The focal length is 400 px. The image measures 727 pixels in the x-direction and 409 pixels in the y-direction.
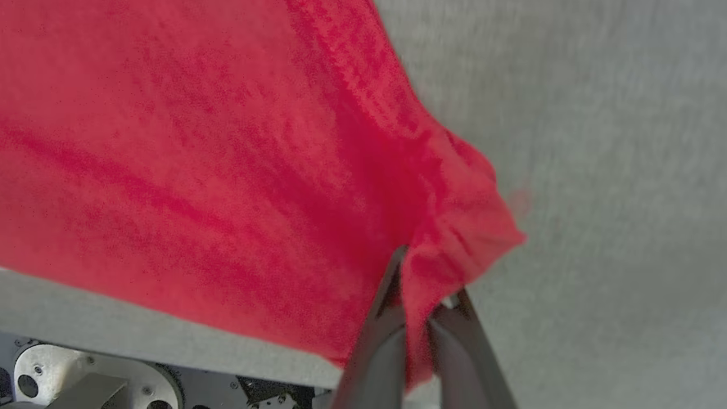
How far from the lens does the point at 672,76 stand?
4.41 inches

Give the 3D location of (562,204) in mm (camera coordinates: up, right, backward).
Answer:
(0, 66, -126)

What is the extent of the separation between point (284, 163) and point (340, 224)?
0.026 metres

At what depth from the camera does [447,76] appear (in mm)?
121

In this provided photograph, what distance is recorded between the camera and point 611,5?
0.110 m

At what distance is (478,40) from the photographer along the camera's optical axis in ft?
0.384

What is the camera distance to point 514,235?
12.6 cm

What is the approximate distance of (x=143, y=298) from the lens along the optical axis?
5.95 inches

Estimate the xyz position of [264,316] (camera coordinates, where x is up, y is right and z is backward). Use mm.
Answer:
(-39, -34, -142)

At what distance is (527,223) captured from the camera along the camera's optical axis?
0.425 feet

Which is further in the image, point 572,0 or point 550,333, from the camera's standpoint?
point 550,333

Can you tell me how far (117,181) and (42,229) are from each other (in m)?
0.036

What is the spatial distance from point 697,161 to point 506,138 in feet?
0.208

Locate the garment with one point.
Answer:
[458, 229]

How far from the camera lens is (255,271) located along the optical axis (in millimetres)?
139

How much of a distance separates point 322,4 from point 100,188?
0.095 metres

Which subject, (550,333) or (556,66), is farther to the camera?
(550,333)
